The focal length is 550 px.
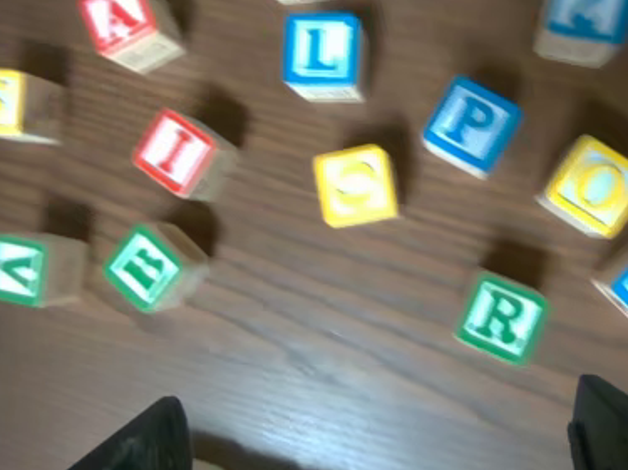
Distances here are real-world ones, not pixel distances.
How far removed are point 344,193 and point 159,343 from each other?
129 mm

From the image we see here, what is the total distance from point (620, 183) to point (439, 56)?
9.9 cm

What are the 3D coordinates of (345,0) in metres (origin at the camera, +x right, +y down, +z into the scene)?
(0.016, -0.112, 0.258)

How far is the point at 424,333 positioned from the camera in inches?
9.88

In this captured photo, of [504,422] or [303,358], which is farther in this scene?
[303,358]

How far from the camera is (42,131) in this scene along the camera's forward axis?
0.927 ft

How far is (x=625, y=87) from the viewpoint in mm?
227

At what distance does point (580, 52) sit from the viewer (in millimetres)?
218

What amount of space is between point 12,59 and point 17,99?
0.051m

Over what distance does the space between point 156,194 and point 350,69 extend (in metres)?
0.121

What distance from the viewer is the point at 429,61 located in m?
0.249

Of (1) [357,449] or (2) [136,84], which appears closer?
(1) [357,449]

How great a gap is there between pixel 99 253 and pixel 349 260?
0.131 metres

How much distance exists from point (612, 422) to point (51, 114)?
29.0 centimetres

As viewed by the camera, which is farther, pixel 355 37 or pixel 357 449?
pixel 357 449

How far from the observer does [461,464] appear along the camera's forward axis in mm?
248

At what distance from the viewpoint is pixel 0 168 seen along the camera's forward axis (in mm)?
306

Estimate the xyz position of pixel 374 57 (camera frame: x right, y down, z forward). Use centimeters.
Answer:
(2.9, -8.4, 25.5)

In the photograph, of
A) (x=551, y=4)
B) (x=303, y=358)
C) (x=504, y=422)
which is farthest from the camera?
(x=303, y=358)

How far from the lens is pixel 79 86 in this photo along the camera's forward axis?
0.964 ft

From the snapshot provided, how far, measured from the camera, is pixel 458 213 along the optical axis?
247 millimetres

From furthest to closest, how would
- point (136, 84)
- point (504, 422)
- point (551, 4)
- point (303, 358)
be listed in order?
point (136, 84), point (303, 358), point (504, 422), point (551, 4)

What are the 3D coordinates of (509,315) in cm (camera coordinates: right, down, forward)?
(7.9, 3.2, 21.3)
